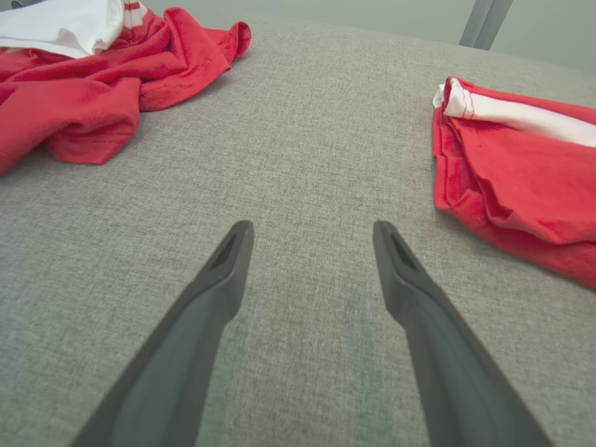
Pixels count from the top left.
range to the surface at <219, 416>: 107mm
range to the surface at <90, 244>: 139mm
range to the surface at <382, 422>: 107mm
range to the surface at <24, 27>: 183mm
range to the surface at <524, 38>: 569mm
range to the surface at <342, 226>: 148mm
